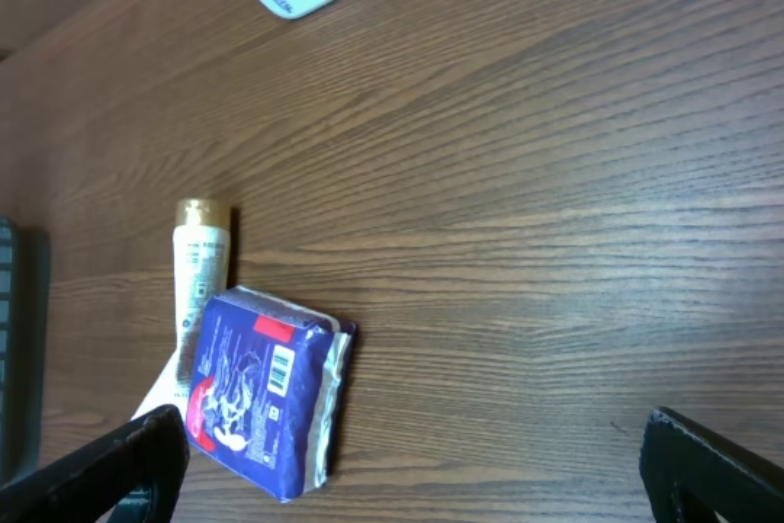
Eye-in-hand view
Q1. Do you need to move left to be aligned with the white tube near 203,215?
1: Yes
2: No
A1. 1

Q2. I'd like the distance from the camera to the white tube near 203,215.
1: 62 cm
2: 138 cm
3: 41 cm
4: 92 cm
A2. 3

